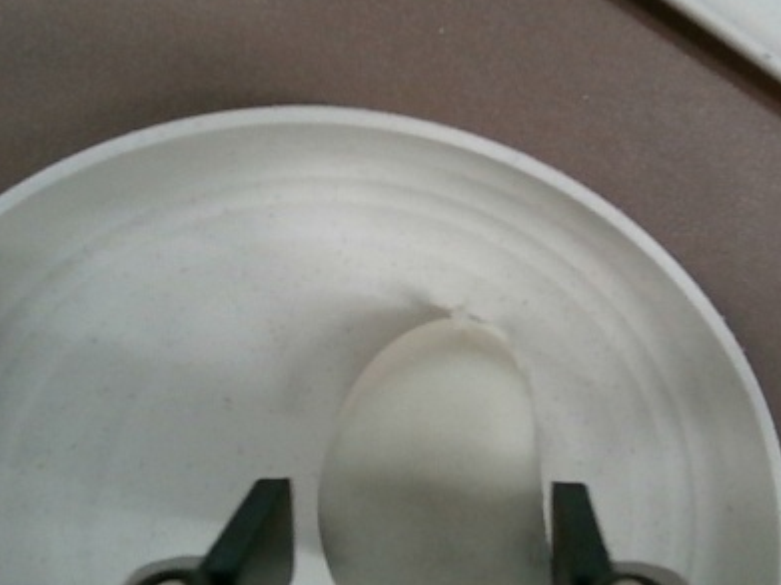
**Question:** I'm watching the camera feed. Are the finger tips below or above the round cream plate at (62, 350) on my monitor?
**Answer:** below

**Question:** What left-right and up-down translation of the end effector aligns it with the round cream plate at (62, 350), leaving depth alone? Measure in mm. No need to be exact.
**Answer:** left: 71, up: 44

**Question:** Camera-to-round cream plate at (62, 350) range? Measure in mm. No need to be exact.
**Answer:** 156

